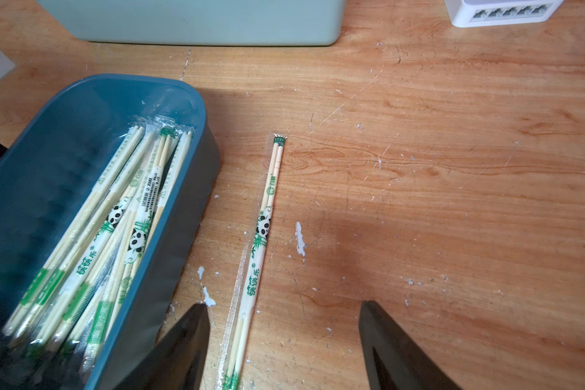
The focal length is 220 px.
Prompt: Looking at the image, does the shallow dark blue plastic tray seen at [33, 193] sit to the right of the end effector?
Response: No

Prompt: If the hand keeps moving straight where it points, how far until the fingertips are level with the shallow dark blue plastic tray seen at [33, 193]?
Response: Approx. 11.5 cm

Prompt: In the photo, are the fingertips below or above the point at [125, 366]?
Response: Above

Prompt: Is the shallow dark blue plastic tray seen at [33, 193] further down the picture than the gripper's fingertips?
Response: No

